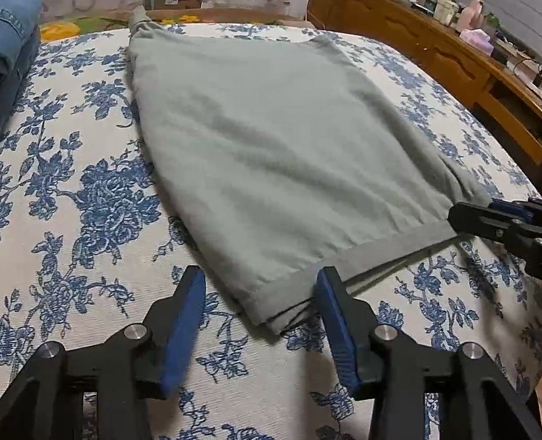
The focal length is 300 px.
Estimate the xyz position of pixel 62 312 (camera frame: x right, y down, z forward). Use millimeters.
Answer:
(-86, 40, 100)

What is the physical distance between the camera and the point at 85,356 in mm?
67

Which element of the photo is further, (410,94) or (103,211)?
(410,94)

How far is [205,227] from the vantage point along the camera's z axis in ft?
0.44

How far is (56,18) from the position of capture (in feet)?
3.83

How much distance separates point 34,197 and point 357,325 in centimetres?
16.5

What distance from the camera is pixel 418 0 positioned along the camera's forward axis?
1213mm

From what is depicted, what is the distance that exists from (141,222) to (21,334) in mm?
80

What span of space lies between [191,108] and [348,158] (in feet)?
0.34

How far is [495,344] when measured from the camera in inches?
5.20

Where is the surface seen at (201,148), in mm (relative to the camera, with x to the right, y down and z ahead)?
(-38, -40, 161)

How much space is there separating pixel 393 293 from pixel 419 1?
1821mm

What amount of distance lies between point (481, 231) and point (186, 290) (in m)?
0.17

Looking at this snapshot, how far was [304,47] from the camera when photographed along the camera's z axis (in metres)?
0.29

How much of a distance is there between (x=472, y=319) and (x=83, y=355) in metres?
0.18

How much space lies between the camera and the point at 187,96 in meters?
0.18

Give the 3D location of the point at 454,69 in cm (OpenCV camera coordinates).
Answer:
(79.2, -62.3, 99.4)

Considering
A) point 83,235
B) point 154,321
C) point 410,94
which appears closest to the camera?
point 154,321

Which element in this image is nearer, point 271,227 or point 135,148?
point 271,227

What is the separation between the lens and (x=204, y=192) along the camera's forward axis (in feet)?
0.47

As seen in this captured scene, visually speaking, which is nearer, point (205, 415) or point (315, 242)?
point (205, 415)

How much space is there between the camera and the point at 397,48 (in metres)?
1.22

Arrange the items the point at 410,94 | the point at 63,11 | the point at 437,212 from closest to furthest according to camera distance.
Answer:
1. the point at 437,212
2. the point at 410,94
3. the point at 63,11
